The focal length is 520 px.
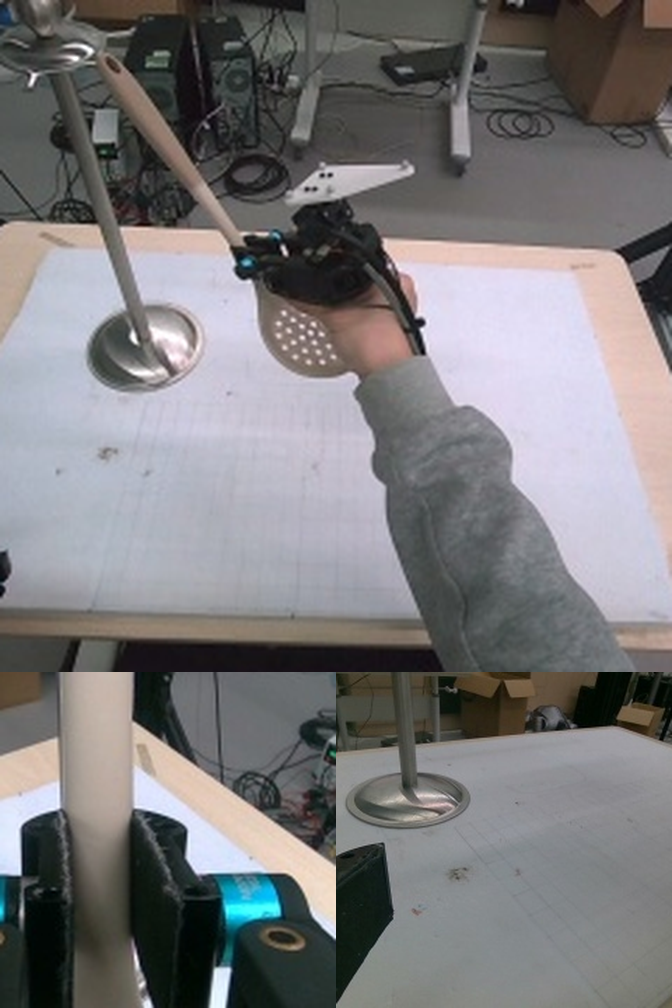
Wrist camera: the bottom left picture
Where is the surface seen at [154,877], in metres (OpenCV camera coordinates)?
(-0.003, 0.006, 0.089)

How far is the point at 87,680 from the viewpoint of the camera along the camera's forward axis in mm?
93

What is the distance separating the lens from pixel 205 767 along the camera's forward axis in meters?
1.80

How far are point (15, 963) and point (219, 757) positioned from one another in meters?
1.81

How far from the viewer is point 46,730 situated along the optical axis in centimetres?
187.1

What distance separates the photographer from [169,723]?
59.82 inches

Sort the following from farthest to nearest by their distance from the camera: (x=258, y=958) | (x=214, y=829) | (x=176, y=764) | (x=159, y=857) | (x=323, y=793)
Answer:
(x=323, y=793)
(x=176, y=764)
(x=214, y=829)
(x=159, y=857)
(x=258, y=958)

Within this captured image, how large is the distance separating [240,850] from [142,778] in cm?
13.6

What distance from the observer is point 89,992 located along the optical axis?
0.11 meters

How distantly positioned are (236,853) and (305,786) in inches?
52.24

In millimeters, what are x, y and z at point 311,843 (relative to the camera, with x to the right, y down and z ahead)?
(375, 9, 1553)

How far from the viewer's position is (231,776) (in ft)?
5.80

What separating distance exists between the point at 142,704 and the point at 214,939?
57.46 inches

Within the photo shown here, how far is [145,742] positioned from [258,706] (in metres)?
1.57

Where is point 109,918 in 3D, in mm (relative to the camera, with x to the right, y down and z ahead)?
(-12, 16, 109)

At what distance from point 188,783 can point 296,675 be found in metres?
1.94

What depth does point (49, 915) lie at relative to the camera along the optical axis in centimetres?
7.4

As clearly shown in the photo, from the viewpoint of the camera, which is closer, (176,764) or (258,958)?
(258,958)

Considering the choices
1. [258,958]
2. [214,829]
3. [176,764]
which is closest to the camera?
[258,958]

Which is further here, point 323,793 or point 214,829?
point 323,793

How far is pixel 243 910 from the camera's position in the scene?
0.274 ft

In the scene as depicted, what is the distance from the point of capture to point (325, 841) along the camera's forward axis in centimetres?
154.6
